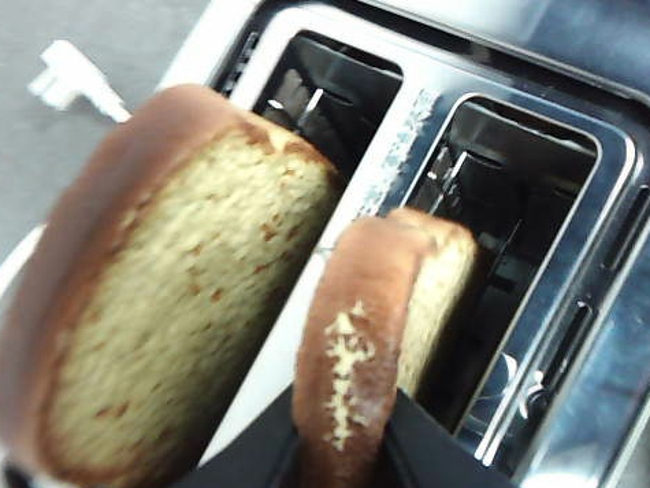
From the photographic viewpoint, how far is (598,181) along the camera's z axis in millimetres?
149

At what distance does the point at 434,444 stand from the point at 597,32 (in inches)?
4.54

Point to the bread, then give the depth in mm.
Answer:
[353,344], 93 mm

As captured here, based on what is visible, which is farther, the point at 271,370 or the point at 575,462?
the point at 271,370

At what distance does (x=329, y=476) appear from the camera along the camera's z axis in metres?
0.094

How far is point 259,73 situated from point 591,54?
0.088 meters

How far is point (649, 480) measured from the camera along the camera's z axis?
299 millimetres

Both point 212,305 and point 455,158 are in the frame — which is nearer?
point 212,305

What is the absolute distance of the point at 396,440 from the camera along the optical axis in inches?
3.81

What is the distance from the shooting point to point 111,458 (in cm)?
14.7

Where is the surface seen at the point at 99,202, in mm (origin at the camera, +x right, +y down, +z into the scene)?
(-45, -8, 127)

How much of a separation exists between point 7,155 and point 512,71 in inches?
15.61

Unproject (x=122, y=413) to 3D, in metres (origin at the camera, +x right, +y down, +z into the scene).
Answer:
(-0.047, 0.039, 0.144)

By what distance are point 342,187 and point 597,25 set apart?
7.6 centimetres

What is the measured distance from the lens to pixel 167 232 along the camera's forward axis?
0.132m

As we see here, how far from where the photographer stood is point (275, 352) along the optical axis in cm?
16.5

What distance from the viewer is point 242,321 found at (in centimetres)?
16.5

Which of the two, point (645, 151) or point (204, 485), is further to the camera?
point (645, 151)
